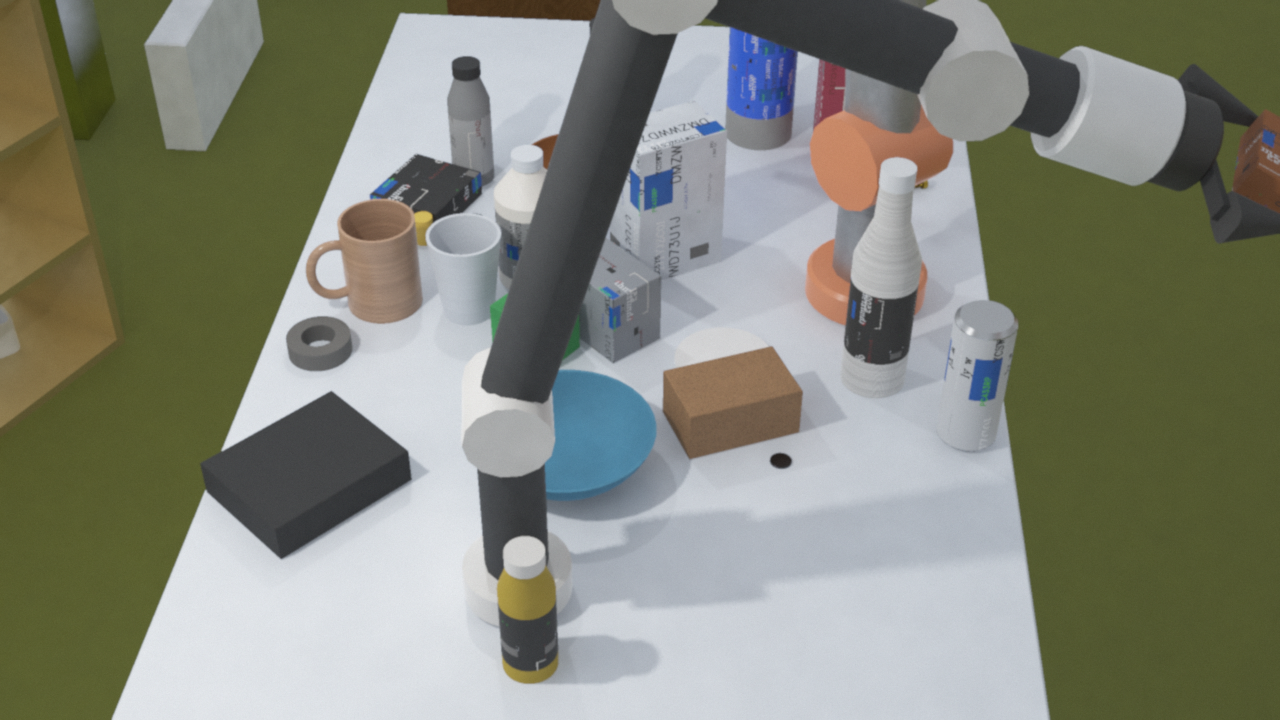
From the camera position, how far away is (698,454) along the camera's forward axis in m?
1.417

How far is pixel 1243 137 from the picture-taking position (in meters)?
1.131

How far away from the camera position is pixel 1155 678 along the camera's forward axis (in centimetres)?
222.7

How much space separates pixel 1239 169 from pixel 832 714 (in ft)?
1.594

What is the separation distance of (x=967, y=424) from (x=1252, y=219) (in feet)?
1.358

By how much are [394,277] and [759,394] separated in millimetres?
375

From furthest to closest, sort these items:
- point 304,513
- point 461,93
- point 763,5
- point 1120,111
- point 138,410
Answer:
1. point 138,410
2. point 461,93
3. point 304,513
4. point 1120,111
5. point 763,5

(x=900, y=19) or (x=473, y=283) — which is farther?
(x=473, y=283)

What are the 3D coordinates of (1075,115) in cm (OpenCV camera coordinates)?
(27.7, -15.6, 102.8)

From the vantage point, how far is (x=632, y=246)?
1593 millimetres

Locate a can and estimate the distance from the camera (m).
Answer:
[976, 375], 1.368 m

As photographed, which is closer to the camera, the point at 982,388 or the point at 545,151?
the point at 982,388

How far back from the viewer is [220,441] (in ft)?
8.492

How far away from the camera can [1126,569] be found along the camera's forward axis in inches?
93.87

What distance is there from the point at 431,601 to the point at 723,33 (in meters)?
0.982

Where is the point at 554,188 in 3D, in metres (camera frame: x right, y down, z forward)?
(-0.055, -0.110, 1.040)

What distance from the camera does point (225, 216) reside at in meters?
3.076

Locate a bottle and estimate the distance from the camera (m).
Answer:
[527, 613], 1.174 m

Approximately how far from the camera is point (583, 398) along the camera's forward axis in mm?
1445
